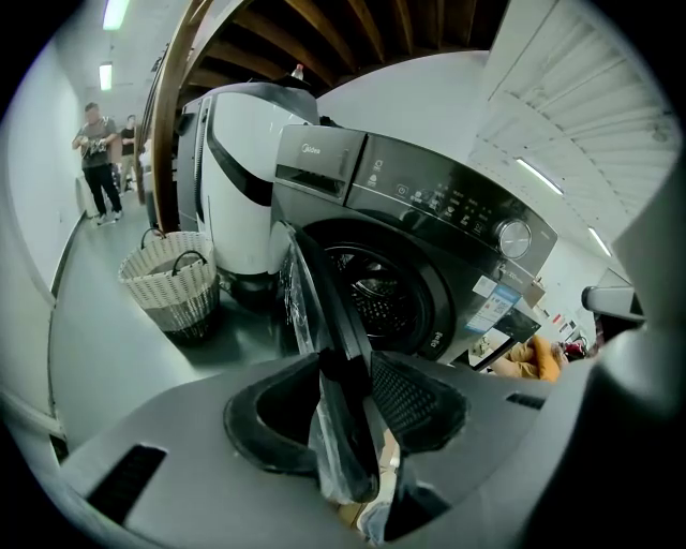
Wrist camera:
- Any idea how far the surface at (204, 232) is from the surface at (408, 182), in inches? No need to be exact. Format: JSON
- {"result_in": 34}
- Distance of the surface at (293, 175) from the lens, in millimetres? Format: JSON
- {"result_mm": 304}
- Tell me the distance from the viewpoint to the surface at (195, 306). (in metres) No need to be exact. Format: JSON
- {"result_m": 0.50}
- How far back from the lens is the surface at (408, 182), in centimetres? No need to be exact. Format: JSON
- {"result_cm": 22}
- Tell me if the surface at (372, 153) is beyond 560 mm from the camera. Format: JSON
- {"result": false}
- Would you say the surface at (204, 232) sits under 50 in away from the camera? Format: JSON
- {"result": true}
